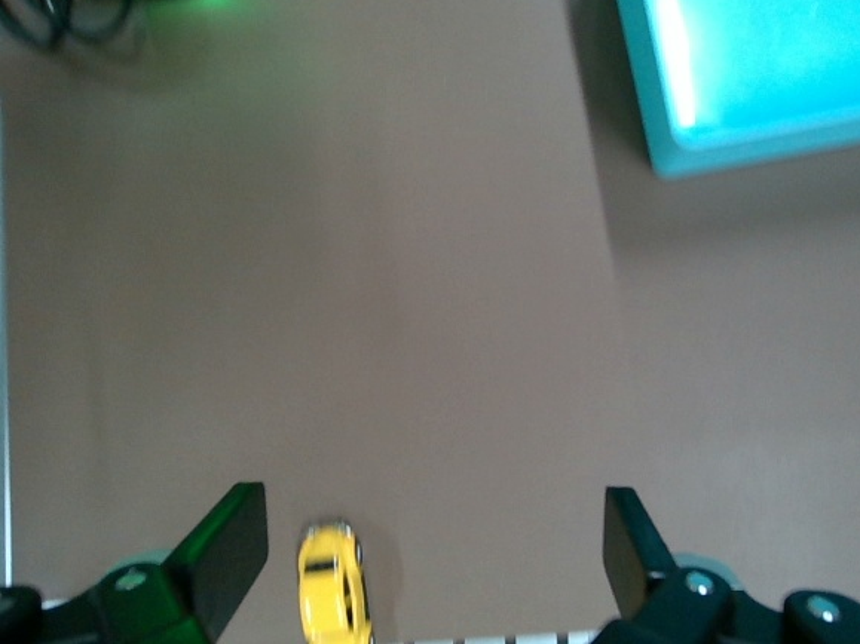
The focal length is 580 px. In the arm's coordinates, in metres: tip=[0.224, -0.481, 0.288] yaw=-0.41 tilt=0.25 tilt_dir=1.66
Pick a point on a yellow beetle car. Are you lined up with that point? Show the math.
Yellow beetle car: at (334, 615)
Going straight down, the gripper lands at: (506, 402)
Error right in the picture ≈ -0.128 m
Error up in the picture ≈ -0.153 m
Picture right, in the arm's axes = (cos(yaw), sin(yaw)) = (cos(-0.41), sin(-0.41)) = (0.917, -0.399)
Picture up, in the arm's axes = (-sin(yaw), cos(yaw)) = (0.399, 0.917)
Move = error right * picture right + error up * picture up = -0.128 * (0.917, -0.399) + (-0.153) * (0.399, 0.917) = (-0.178, -0.089) m
Target = tip + move = (0.224, -0.481) + (-0.178, -0.089) = (0.046, -0.570) m
Distance to move = sqrt((-0.178)^2 + (-0.089)^2) = 0.199 m
Lined up (within 0.02 m)? 0.199 >= 0.02, so no
